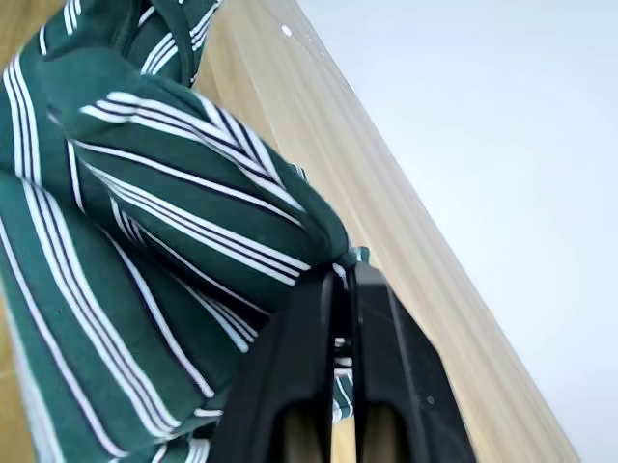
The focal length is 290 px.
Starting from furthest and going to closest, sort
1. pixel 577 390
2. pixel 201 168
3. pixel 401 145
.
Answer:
pixel 401 145, pixel 577 390, pixel 201 168

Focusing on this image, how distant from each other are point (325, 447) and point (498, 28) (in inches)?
31.12

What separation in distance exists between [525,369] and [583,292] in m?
0.21

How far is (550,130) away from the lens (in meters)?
0.56

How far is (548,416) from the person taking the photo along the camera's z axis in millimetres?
590

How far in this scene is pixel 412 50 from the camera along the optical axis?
0.68 m

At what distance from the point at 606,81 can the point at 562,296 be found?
15.31 inches

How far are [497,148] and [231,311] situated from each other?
0.71 metres

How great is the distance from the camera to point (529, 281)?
23.09 inches

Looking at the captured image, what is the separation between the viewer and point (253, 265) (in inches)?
3.95

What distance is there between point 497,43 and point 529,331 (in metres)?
0.58

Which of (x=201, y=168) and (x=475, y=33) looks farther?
(x=475, y=33)

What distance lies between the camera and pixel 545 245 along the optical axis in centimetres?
57.6

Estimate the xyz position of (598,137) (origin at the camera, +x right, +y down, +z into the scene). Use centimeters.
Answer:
(51.5, -19.7, 52.1)

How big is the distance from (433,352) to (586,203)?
68.8 centimetres

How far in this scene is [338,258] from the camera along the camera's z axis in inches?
3.56

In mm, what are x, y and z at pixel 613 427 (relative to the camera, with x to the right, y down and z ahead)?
(543, 329, 508)

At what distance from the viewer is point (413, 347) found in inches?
2.45

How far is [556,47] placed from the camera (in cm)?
52.6

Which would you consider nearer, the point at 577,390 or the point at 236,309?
the point at 236,309

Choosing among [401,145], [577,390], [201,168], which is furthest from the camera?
[401,145]

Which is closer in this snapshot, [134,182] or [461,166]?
[134,182]

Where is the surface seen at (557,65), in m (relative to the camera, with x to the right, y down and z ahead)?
(0.451, -0.335, 0.532)
